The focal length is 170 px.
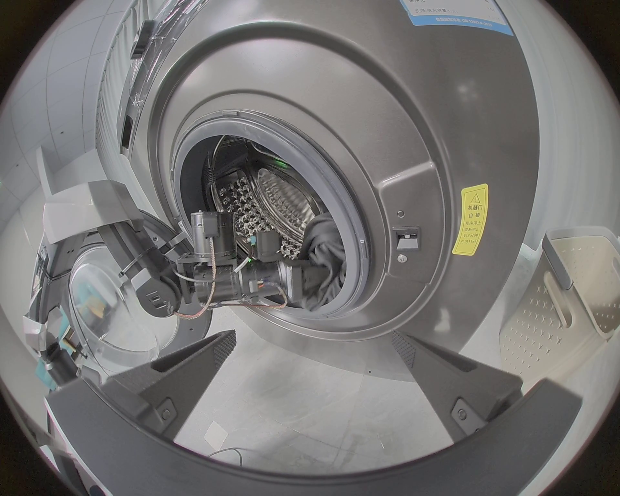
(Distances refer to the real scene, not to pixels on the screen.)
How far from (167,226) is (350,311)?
1.245 feet

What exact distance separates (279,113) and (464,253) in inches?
6.87

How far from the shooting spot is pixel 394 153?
9.1cm

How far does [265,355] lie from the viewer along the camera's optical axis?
557 mm

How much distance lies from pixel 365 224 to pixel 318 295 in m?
0.144

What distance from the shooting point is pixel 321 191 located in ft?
0.421

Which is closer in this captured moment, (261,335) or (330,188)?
(330,188)

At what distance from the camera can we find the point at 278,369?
1.626 ft

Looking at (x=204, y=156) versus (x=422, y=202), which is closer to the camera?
(x=422, y=202)

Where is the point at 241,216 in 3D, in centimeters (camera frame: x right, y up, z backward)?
(-21.6, 9.6, -50.3)

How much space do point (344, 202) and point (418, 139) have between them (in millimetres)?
67

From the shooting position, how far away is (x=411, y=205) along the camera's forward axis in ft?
0.347

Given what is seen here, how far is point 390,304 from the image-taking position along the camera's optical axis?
17.7cm

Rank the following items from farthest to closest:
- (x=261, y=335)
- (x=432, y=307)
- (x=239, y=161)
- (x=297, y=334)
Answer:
(x=261, y=335)
(x=239, y=161)
(x=297, y=334)
(x=432, y=307)

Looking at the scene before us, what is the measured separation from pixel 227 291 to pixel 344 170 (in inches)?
7.22

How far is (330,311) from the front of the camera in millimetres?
237

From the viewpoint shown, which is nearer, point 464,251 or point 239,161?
point 464,251

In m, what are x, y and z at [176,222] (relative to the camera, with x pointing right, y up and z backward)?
(-0.289, 0.054, -0.302)

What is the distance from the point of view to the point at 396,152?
0.090 m

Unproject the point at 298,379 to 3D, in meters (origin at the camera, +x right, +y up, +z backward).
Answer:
(-0.036, -0.421, -0.449)

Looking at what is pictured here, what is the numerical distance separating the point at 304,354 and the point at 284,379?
0.115m

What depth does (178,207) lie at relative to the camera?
0.243m

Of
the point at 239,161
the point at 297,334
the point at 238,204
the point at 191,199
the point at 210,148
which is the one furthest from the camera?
the point at 238,204
